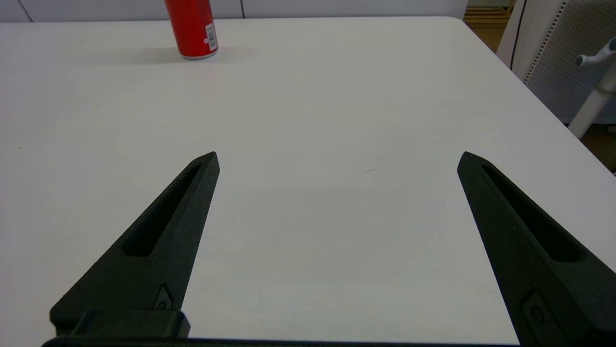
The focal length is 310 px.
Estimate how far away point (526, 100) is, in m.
0.41
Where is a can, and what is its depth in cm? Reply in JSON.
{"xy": [192, 28], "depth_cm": 44.2}
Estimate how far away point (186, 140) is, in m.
0.34
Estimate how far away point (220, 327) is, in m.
0.21
